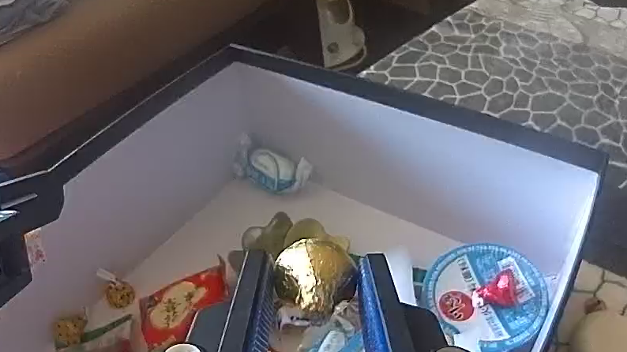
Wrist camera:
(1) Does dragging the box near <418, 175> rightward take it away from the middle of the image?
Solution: yes
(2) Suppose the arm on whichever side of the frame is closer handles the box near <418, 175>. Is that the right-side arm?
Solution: yes
